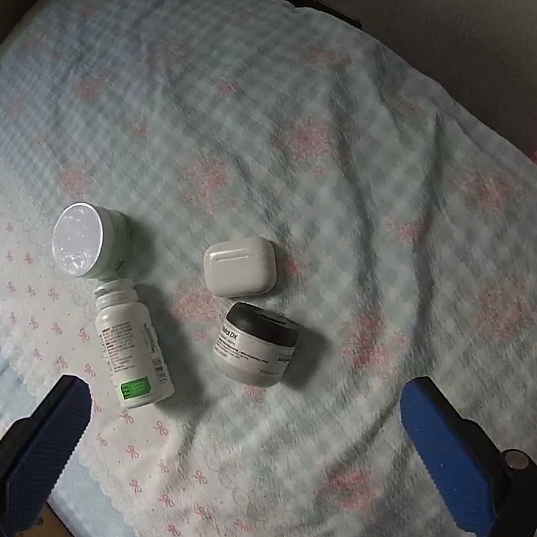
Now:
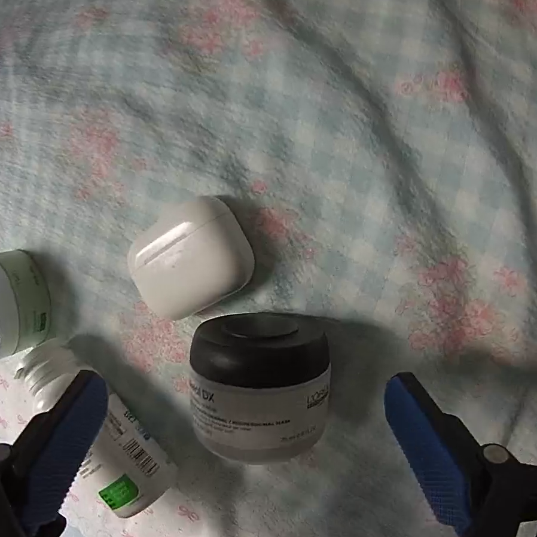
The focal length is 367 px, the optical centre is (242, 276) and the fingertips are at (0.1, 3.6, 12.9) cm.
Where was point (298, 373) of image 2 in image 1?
[280, 340]
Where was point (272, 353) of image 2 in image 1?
[272, 325]
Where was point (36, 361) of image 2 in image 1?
[114, 289]
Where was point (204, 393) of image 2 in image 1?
[231, 333]
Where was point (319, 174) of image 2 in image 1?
[325, 252]
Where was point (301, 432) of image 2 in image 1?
[270, 372]
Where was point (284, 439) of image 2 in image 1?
[261, 371]
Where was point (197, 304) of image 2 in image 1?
[234, 292]
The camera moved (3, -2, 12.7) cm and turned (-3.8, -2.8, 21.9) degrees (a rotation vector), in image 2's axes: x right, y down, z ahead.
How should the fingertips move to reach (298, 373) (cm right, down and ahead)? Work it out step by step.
In image 1: (280, 340)
Lens distortion: small
Without the rotation = (280, 340) rotated by (3.8, 2.8, -21.9) degrees = (314, 294)
Shift in y = 294 − 373 = -79 px
Pixels from centre = 294 − 276 = 18 px
Depth = (focal length × move down − pixels from centre × move ahead) ÷ shift = (367 × (-2) − 18 × 12.7) ÷ (-79) = (-734 − 228.6) ÷ (-79) = -962.6 ÷ (-79) = 12.2 cm
Right of the camera = (x − centre x) × depth ÷ focal length = (298 − 242) × 12.2 ÷ 367 = 1.9 cm
Down from the camera = (y − centre y) × depth ÷ focal length = (373 − 276) × 12.2 ÷ 367 = 3.2 cm
From the fingertips = (right, down, depth) − fingertips = (1.9, 3.2, 12.2) − (0.1, 3.6, 12.9) = (1.8, -0.4, -0.7) cm
Would the fingertips close on that exact spot? yes
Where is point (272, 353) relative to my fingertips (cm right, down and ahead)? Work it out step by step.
In image 1: (272, 325)
Lens distortion: small
Without the rotation = (272, 325) rotated by (3.8, 2.8, -21.9) degrees = (301, 283)
Shift in y = 283 − 353 = -70 px
Pixels from centre = 283 − 276 = 7 px
Depth = (focal length × move down − pixels from centre × move ahead) ÷ shift = (367 × (-2) − 7 × 12.7) ÷ (-70) = (-734 − 88.9) ÷ (-70) = -822.9 ÷ (-70) = 11.8 cm
Right of the camera = (x − centre x) × depth ÷ focal length = (272 − 242) × 11.8 ÷ 367 = 1.0 cm
Down from the camera = (y − centre y) × depth ÷ focal length = (353 − 276) × 11.8 ÷ 367 = 2.5 cm
From the fingertips = (right, down, depth) − fingertips = (1.0, 2.5, 11.8) − (0.1, 3.6, 12.9) = (0.9, -1.1, -1.1) cm
Would the fingertips close on that exact spot? maybe
